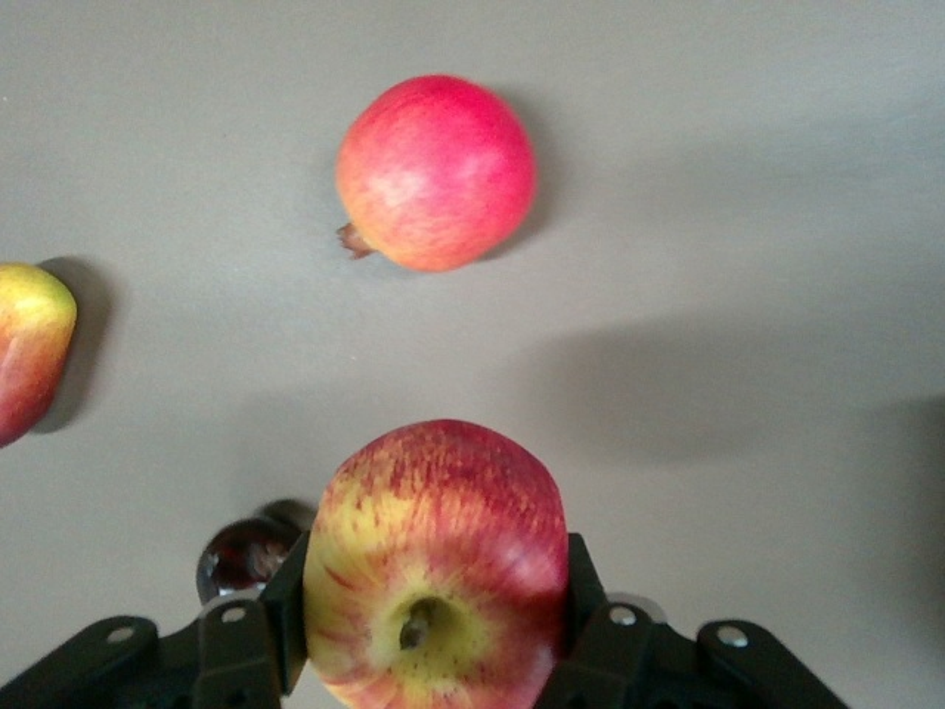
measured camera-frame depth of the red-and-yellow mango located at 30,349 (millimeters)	288
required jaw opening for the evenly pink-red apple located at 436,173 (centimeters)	7.7
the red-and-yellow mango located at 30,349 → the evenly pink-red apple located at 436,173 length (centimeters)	23.8
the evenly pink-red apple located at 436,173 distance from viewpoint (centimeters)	20.0
